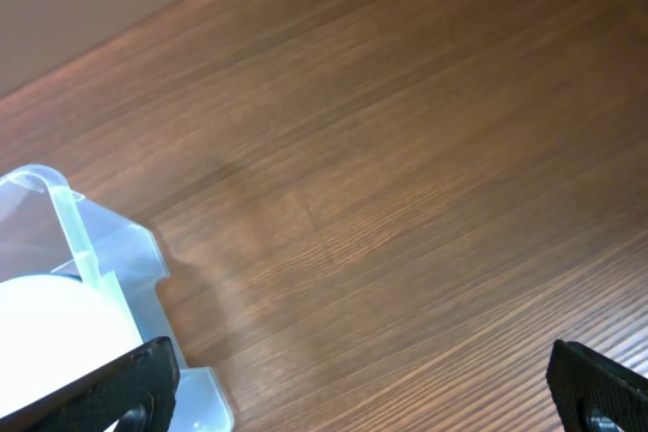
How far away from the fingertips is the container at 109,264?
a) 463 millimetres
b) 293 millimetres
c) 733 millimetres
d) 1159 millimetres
b
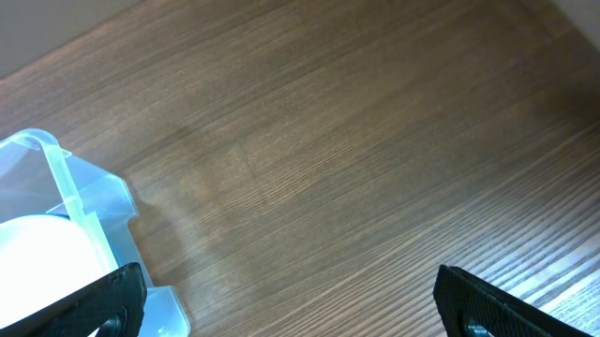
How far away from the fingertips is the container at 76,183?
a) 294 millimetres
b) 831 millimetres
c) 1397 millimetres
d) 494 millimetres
a
